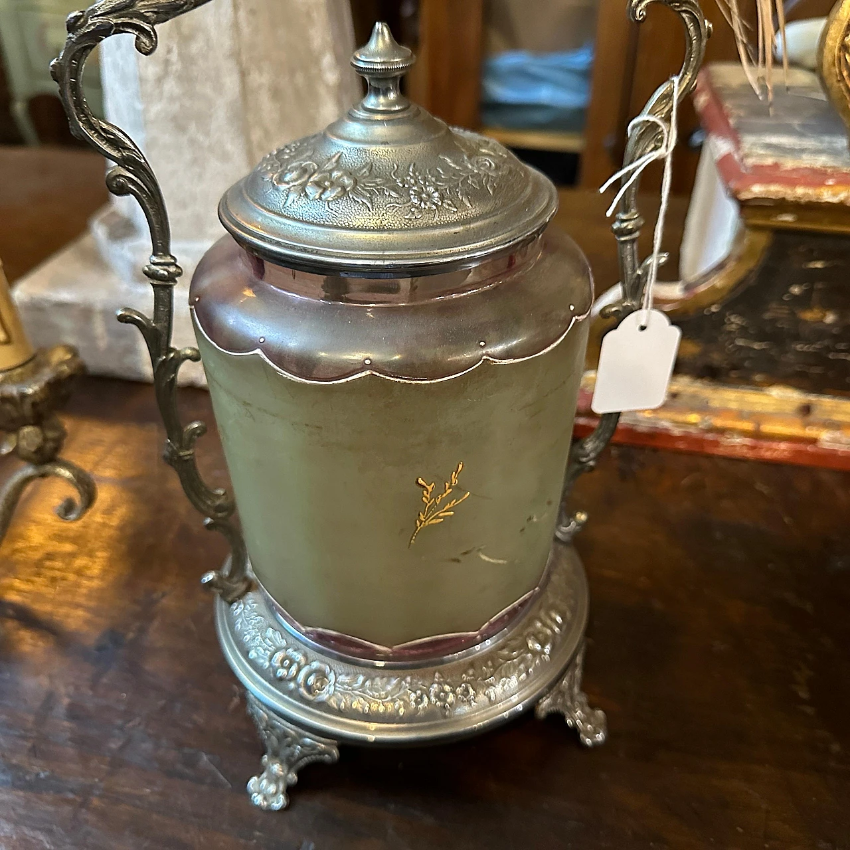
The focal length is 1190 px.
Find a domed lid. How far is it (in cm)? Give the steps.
Position in the image: (387, 188)
Edge pixels: (224, 196), (550, 181)
Size in pixels = √((550 - 224)² + (196 - 181)²) = 326 px
Real size ≈ 11.3 cm
Distance from the camera = focal length × real size / size in pixels = 1190 × 11.3 / 326 = 41.2 cm
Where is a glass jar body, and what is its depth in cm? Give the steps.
Position in the image: (394, 442)
Edge pixels: (364, 279), (431, 639)
Size in pixels = √((431 - 364)² + (639 - 279)²) = 366 px
Real size ≈ 13.2 cm
Distance from the camera = focal length × real size / size in pixels = 1190 × 13.2 / 366 = 42.9 cm
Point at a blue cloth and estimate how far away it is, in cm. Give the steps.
Position in the image: (536, 88)
Edge pixels: (482, 94), (589, 82)
Size in pixels = √((589 - 482)² + (94 - 82)²) = 108 px
Real size ≈ 10.1 cm
Distance from the camera = focal length × real size / size in pixels = 1190 × 10.1 / 108 = 111.3 cm
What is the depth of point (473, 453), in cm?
42.4
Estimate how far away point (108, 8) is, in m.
0.378
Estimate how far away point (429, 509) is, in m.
0.431
